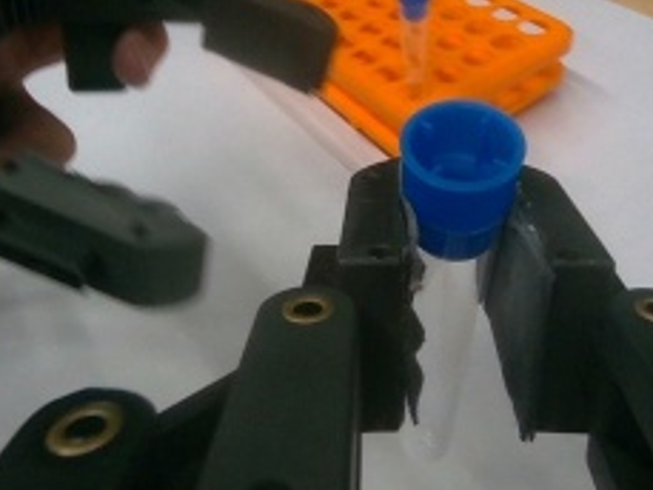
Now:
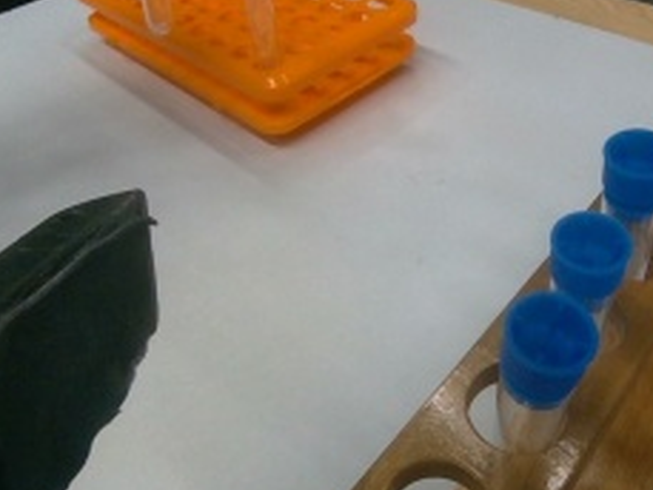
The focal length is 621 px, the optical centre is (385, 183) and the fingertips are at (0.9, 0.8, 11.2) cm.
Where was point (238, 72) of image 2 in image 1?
[380, 95]
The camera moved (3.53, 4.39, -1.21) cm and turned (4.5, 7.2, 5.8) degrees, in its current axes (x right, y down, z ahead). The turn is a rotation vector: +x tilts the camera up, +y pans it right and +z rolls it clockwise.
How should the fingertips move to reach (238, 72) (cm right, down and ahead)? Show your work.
Same point in image 1: (380, 95)
Lens distortion: small
Without the rotation = (380, 95) rotated by (-4.5, -7.2, -5.8) degrees = (295, 149)
Shift in y = 149 - 72 = 77 px
Pixels from centre = 149 - 183 = -34 px
Depth = (focal length · move down - pixels from centre · move ahead) / shift = (621 · 4.39 - (-34) · (-1.21)) / 77 = (2726.19 - 41.14) / 77 = 2685.05 / 77 = 34.9 cm
Right of the camera = (x - centre x) · depth / focal length = (238 - 385) · 34.9 / 621 = -8.3 cm
Down from the camera = (y - centre y) · depth / focal length = (72 - 183) · 34.9 / 621 = -6.2 cm
Offset = (right, down, depth) - fingertips = (-8.3, -6.2, 34.9) - (0.9, 0.8, 11.2) = (-9.2, -7.0, 23.7) cm
Between the fingers? no
